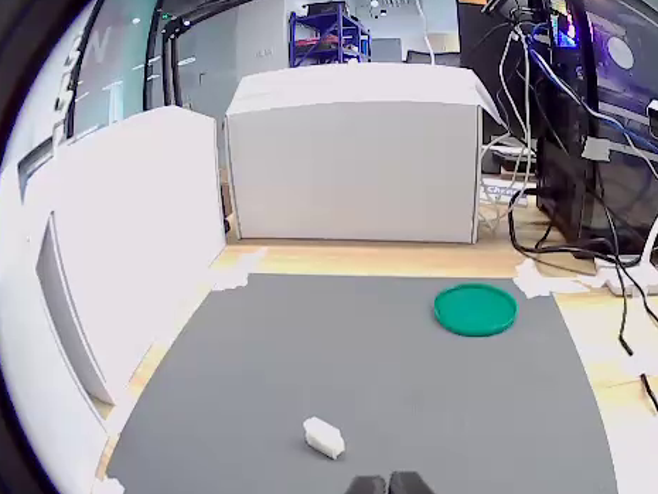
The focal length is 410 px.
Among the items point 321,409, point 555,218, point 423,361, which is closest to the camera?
point 321,409

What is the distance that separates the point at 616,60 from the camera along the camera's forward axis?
30.5cm

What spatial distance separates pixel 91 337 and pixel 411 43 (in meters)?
5.149

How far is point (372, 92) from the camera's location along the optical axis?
18.16 inches

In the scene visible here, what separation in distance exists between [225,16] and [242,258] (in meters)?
4.582

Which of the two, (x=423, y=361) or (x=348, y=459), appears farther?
(x=423, y=361)

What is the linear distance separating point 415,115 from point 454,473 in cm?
38.9

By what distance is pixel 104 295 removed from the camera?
28.7 cm

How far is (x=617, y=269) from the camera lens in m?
0.377

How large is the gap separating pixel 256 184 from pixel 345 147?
0.139 m

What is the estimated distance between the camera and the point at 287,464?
232 mm

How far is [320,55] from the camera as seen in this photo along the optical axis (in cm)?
367.3

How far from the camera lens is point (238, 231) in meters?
0.592

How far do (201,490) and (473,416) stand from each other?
0.211 metres

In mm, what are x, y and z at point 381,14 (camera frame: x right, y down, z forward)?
(559, -3180, 4404)

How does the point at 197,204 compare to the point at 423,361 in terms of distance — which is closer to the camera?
the point at 423,361

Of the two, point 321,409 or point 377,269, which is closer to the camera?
point 321,409

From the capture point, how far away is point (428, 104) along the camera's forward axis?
438mm

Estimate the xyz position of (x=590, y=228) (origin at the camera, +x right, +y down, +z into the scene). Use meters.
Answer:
(0.337, -0.029, 0.426)

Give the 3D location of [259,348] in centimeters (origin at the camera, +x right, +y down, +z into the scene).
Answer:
(-6.6, 9.3, 35.6)

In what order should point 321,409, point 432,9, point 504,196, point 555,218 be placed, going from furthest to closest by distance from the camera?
point 432,9 → point 504,196 → point 555,218 → point 321,409

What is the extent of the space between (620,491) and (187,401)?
1.172ft

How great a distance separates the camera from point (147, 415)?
0.895 feet
